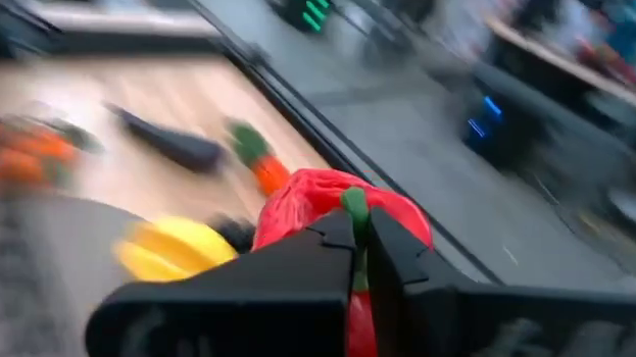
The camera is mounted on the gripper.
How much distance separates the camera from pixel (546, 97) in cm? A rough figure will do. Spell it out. two hundred thirty-four centimetres
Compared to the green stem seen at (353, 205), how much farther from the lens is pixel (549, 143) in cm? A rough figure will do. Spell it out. two hundred thirty-five centimetres
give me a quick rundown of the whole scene A blurry wrist-camera view shows black gripper jaws around a shiny red item with a green stem, which looks like a bell pepper. Behind it are what look like an eggplant, a carrot, a yellow item and some orange items on a light wood-look surface. To the right is a grey floor with blurry equipment showing green and blue lights.
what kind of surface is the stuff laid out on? It's a light wood-look tabletop with a dark edge.
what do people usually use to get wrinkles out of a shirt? an iron or a steamer
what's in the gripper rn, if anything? red pepper-like item, by its green stem
